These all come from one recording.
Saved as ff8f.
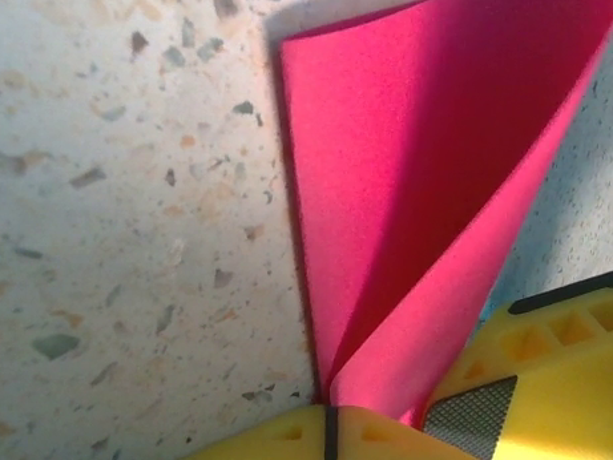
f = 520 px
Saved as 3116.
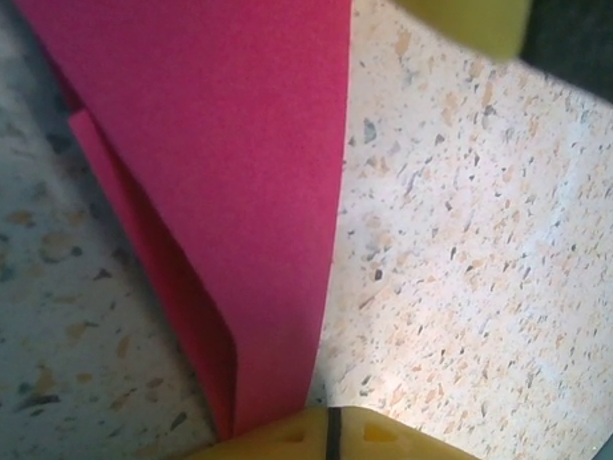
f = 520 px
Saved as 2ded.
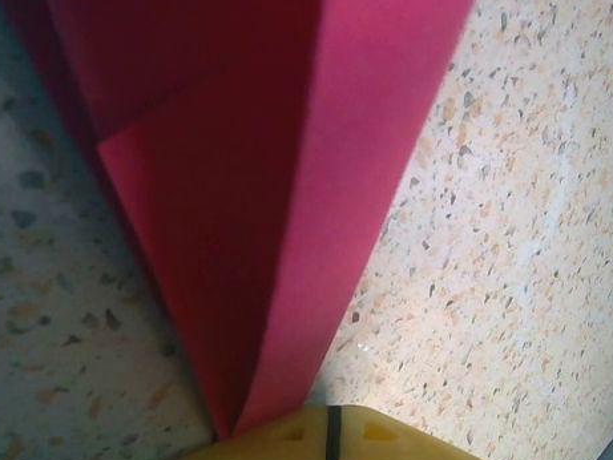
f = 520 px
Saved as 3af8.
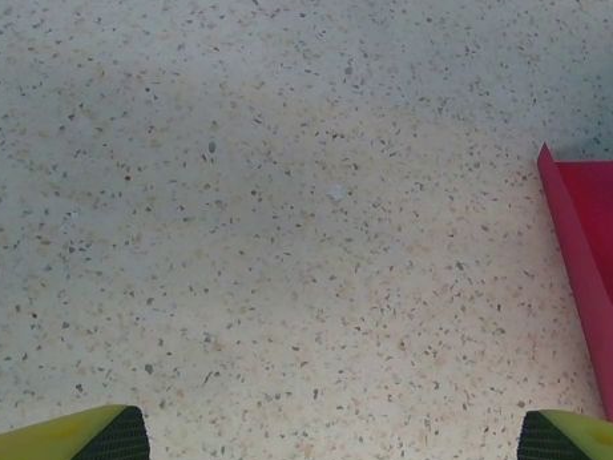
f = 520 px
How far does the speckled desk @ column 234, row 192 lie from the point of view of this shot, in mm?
It's about 248 mm away.

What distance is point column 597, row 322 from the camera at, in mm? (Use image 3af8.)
It's 254 mm away.

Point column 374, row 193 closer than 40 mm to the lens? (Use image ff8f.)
No.

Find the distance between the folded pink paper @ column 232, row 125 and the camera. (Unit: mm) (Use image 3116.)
Estimated at 59 mm.

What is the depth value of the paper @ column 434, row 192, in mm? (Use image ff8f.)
Approximately 88 mm.

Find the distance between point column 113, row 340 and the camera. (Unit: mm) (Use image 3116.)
Approximately 61 mm.

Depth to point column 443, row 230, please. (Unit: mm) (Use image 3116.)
Its depth is about 99 mm.

